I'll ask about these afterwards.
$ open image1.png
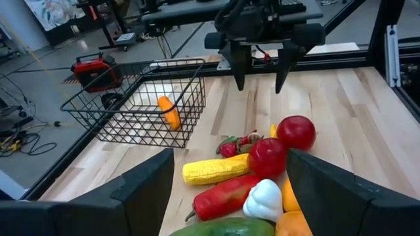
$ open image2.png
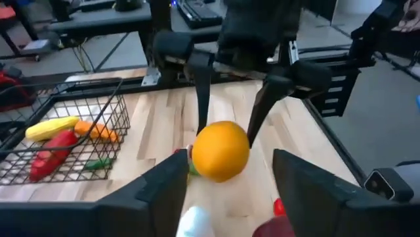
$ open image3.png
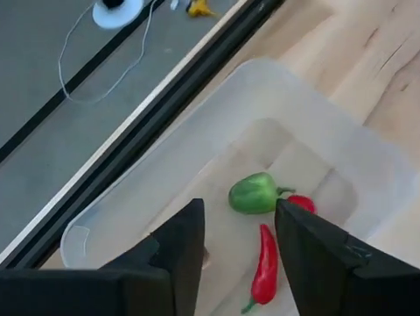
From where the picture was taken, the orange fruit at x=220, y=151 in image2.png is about 0.18 m away.
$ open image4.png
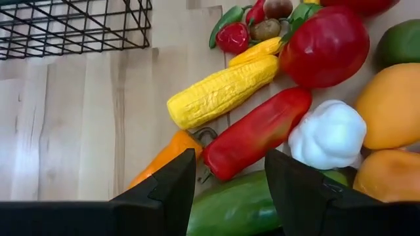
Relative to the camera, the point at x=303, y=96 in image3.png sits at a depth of 0.24 m.
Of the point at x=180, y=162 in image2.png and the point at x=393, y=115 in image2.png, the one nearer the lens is the point at x=180, y=162 in image2.png.
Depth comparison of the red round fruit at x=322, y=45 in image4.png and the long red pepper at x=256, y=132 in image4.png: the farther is the long red pepper.
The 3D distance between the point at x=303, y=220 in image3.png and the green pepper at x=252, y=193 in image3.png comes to 0.12 m.
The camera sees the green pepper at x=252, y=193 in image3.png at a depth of 0.20 m.
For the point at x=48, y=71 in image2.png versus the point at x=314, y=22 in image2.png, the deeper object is the point at x=314, y=22 in image2.png.
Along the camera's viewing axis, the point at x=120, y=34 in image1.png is 4.08 m out.
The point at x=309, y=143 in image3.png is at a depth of 0.23 m.
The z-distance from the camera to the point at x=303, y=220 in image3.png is 0.08 m.
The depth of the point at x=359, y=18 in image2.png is 3.33 m.
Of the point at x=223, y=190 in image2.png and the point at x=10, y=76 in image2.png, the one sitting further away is the point at x=10, y=76 in image2.png.
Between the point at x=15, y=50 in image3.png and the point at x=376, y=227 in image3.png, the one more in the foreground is the point at x=376, y=227 in image3.png.
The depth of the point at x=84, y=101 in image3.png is 1.38 m.
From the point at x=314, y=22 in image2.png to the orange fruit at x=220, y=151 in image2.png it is 4.04 m.
